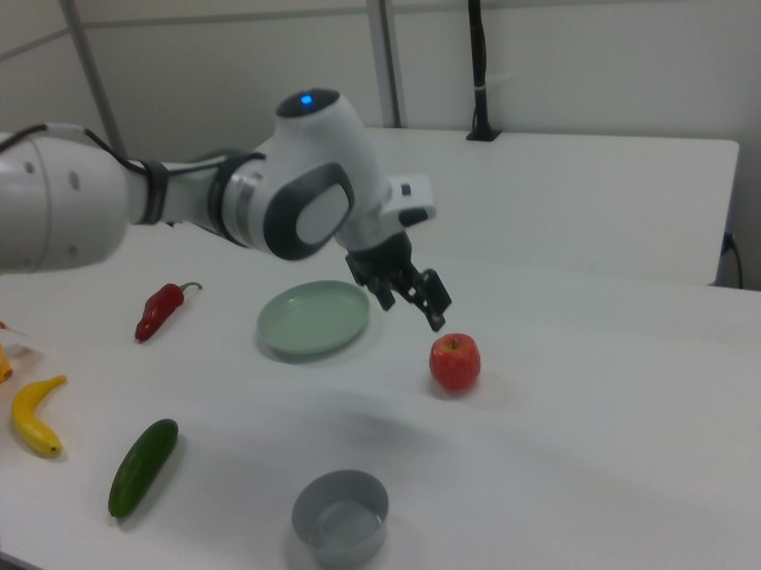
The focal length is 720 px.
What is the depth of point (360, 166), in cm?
76.6
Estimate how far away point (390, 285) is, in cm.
89.8
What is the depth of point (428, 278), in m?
0.864
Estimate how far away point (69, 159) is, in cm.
55.3
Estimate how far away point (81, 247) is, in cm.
56.4
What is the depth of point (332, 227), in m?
0.744
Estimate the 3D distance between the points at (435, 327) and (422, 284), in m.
0.092
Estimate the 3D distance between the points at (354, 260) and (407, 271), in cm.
6.5
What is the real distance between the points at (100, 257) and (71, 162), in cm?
8.0
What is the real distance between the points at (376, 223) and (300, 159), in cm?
13.0
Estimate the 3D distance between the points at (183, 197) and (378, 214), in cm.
21.0
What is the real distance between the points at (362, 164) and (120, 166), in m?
0.260
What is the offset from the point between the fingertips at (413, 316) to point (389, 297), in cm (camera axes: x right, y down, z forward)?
-3.2, -2.5, 2.1
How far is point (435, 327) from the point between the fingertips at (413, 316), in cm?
5.1
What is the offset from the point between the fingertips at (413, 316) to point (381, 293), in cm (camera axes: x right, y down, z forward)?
-4.3, -3.0, 0.7
